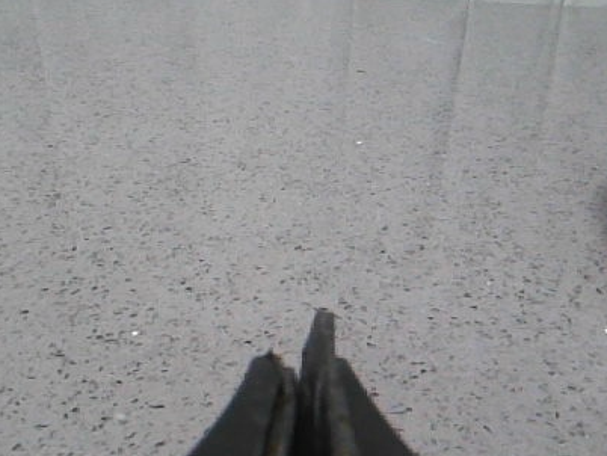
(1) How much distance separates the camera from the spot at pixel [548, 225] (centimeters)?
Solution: 31.6 cm
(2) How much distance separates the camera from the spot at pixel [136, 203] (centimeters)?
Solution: 31.7 cm
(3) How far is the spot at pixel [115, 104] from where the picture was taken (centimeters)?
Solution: 42.5 cm
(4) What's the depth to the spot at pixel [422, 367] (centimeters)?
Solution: 22.7 cm
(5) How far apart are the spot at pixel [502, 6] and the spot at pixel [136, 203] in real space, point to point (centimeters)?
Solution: 52.9 cm
